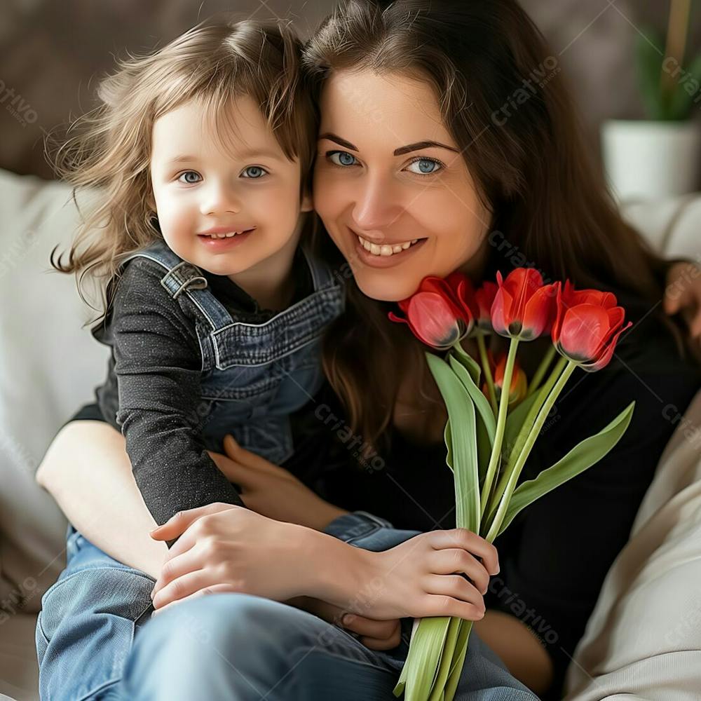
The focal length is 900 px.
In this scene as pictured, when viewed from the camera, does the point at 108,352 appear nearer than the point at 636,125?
Yes

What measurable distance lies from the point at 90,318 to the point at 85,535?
315 mm

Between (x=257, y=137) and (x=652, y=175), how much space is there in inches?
53.2

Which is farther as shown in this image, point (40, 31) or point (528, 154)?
point (40, 31)

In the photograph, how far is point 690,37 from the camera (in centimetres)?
200

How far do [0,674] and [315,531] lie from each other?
47 cm

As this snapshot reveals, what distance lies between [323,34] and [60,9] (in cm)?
91

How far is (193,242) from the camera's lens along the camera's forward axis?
961 mm

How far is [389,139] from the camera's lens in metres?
0.96

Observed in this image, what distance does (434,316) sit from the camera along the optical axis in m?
0.93

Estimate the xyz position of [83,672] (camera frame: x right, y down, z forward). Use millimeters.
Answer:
(-251, 302, 844)

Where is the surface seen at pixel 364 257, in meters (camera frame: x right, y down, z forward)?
(0.02, -0.11, 1.05)

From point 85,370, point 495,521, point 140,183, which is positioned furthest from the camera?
point 85,370

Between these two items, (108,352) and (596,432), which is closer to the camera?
(596,432)

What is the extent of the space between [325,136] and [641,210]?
2.22ft

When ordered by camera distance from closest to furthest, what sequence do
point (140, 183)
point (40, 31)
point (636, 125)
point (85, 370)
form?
point (140, 183) < point (85, 370) < point (40, 31) < point (636, 125)

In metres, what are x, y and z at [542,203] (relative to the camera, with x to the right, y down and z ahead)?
(0.24, -0.18, 1.12)

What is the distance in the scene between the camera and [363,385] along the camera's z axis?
1.15 metres

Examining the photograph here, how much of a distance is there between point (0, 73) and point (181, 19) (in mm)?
358

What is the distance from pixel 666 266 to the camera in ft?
4.11

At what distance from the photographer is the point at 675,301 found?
3.92 feet

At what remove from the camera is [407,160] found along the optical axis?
0.99 meters

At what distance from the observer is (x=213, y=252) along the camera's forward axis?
96 centimetres
